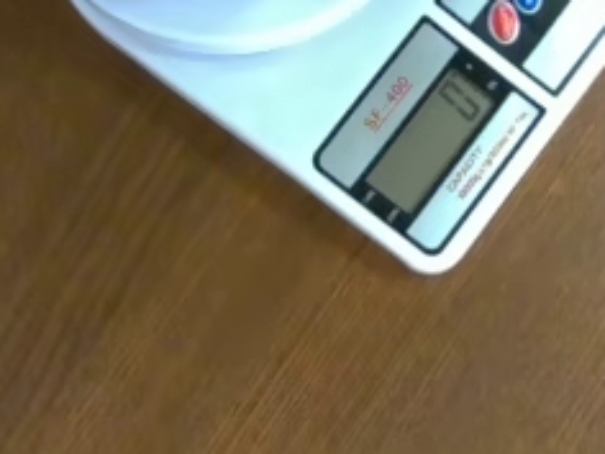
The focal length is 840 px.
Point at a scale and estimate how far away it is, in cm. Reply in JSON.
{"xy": [396, 60], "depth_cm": 29.6}
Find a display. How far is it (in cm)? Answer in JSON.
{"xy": [457, 109], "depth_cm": 29.7}
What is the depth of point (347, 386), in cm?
30.2
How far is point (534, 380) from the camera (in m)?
0.302
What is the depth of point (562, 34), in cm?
30.3
